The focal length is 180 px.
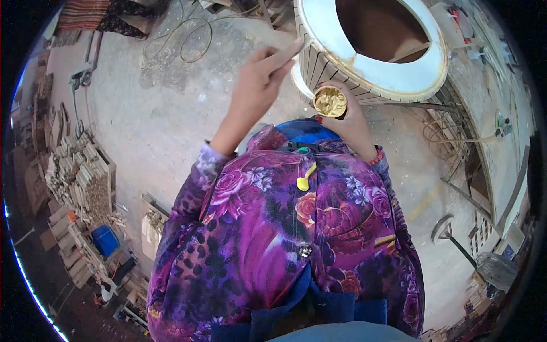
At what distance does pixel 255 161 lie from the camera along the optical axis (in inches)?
8.47

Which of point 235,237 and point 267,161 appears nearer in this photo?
point 235,237

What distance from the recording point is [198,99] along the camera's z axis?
1143mm

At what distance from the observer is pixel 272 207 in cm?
17.3

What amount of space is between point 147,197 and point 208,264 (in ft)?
6.093

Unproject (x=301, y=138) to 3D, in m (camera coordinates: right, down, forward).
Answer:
(0.049, -0.064, 0.297)

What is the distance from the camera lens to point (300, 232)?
16.1 centimetres

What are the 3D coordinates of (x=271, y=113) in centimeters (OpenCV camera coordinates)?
(-0.4, -42.1, 115.1)

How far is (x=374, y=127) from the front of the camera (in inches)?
42.15

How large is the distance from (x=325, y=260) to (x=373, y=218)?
72mm

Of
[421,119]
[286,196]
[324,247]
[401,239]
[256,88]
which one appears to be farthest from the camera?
[421,119]

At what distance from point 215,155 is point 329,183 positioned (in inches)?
6.54

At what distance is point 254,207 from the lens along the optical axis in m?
0.173

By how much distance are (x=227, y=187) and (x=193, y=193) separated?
0.111m

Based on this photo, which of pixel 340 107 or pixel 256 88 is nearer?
pixel 256 88

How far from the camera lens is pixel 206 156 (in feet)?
0.841

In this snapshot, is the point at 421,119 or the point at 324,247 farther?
the point at 421,119

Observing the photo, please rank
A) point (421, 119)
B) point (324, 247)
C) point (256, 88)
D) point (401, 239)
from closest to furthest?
point (324, 247) → point (256, 88) → point (401, 239) → point (421, 119)

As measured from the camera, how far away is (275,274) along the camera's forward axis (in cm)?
14.0

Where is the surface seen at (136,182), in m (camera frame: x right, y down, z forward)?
(-1.539, 0.079, 1.546)

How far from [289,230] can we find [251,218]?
3.9 centimetres

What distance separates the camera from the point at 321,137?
1.011 feet

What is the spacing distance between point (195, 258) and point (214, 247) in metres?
0.025
